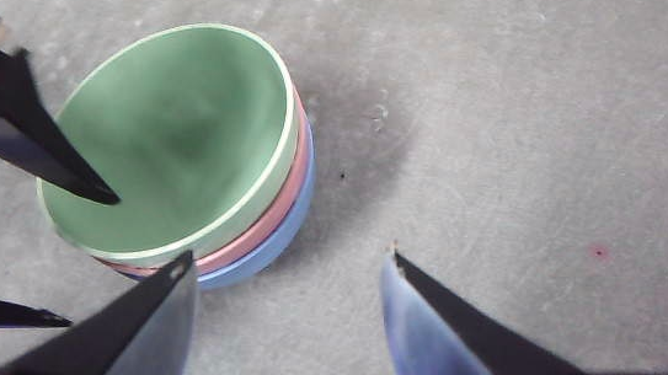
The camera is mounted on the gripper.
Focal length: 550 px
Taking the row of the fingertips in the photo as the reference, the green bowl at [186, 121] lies above it.
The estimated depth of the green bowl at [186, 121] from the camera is 365 mm.
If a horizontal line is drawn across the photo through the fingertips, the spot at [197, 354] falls below it.
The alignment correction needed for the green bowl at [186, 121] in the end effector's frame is 68 mm to the left and 38 mm down.
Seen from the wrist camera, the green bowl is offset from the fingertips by 68 mm to the left.
